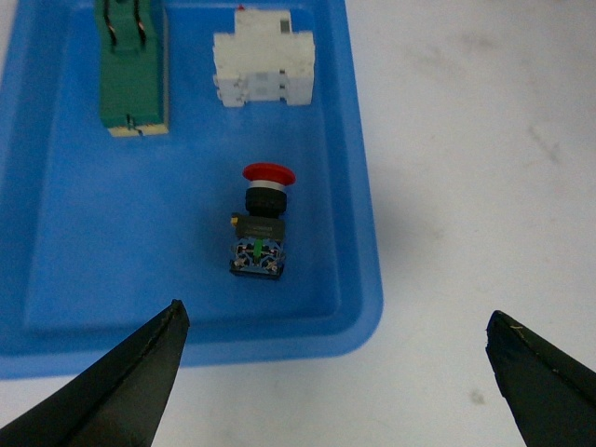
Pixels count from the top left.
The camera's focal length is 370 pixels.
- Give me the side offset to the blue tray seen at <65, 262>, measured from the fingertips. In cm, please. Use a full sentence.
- The lateral move that lines the hand up with the blue tray seen at <65, 262> is 17 centimetres to the left.
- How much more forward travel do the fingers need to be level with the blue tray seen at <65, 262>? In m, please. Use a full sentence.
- The gripper's remaining advance to be level with the blue tray seen at <65, 262> is 0.13 metres.
